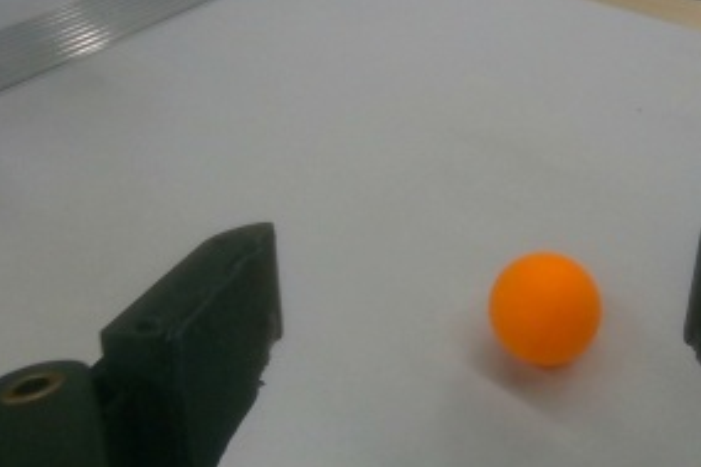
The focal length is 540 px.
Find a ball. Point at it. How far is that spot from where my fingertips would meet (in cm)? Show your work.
Where the fingertips would meet: pixel (475, 246), depth ≈ 11.2 cm
Ball: pixel (546, 310), depth ≈ 18.5 cm
Forward = object depth - fingertip depth = 18.5 - 11.2 = 7.3 cm
Right of the fingertips ≈ 3.0 cm
Down from the fingertips ≈ 2.6 cm
Straight-line distance = √(forward² + right² + down²) = √(7.3² + 3.0² + 2.6²) = 8.3 cm
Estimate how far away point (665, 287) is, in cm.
22.8
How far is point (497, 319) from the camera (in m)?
0.191
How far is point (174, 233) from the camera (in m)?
0.258
